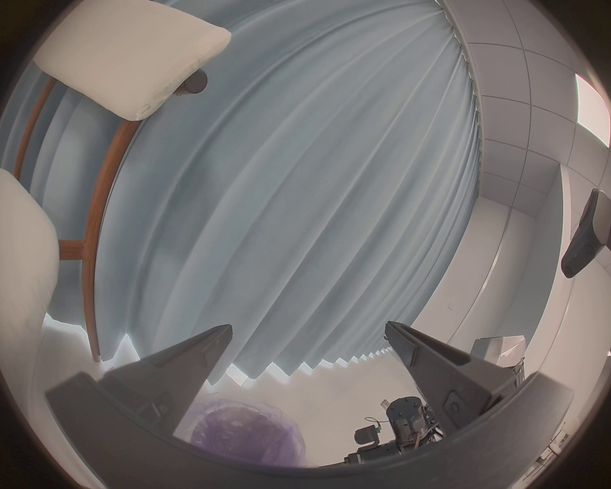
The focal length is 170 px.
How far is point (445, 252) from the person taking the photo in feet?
4.41

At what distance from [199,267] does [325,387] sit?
92.7 centimetres

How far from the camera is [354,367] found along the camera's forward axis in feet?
3.45

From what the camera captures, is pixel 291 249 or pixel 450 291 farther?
pixel 450 291

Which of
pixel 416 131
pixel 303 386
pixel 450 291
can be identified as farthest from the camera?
pixel 450 291

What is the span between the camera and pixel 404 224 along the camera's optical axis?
1.977 ft

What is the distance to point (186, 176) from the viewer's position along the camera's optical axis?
26.8 centimetres

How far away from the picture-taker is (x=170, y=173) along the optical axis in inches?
9.34

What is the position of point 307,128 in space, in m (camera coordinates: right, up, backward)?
(0.004, 0.254, -0.317)

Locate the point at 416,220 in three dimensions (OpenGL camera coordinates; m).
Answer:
(0.537, 0.115, -0.706)

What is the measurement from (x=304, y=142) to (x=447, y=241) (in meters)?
1.61

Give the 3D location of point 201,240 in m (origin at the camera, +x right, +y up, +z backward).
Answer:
(-0.181, 0.006, -0.260)

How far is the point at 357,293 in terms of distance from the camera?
2.016 ft

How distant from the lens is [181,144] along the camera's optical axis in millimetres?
215

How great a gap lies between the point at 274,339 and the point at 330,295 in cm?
26.6

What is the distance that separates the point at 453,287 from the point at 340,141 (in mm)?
2486

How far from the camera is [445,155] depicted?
66.4 cm

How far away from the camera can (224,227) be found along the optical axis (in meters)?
0.30

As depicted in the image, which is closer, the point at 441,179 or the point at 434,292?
the point at 441,179

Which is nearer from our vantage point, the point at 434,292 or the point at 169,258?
the point at 169,258

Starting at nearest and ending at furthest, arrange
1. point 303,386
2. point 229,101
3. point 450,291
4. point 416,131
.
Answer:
point 229,101 → point 416,131 → point 303,386 → point 450,291

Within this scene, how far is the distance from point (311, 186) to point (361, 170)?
12.6 centimetres

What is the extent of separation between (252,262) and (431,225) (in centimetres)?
101.4
